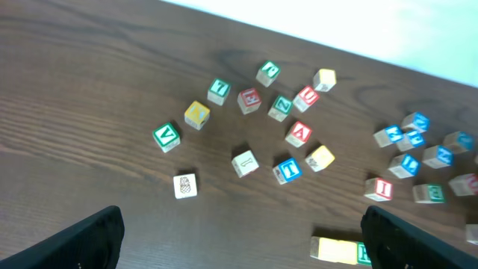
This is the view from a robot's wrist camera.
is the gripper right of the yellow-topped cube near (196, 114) yes
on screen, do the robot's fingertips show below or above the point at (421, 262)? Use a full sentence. The robot's fingertips appear above the point at (421, 262) in the 2D image.
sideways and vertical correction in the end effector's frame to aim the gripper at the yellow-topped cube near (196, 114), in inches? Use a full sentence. The in-plane displacement from the gripper axis to the yellow-topped cube near (196, 114) amounts to 2.8 inches left and 2.8 inches down.
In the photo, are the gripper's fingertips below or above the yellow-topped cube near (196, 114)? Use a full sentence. In the photo, the gripper's fingertips are below the yellow-topped cube near (196, 114).
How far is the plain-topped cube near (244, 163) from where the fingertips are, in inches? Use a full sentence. Right now, the plain-topped cube near (244, 163) is 11.0 inches from the gripper tips.
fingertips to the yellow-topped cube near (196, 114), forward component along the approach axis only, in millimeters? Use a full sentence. The fingertips would draw level with the yellow-topped cube near (196, 114) after a forward move of 291 millimeters.
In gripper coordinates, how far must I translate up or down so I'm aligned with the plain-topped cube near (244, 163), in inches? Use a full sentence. In the gripper frame, the vertical correction needed to align with the plain-topped cube near (244, 163) is 5.2 inches down.
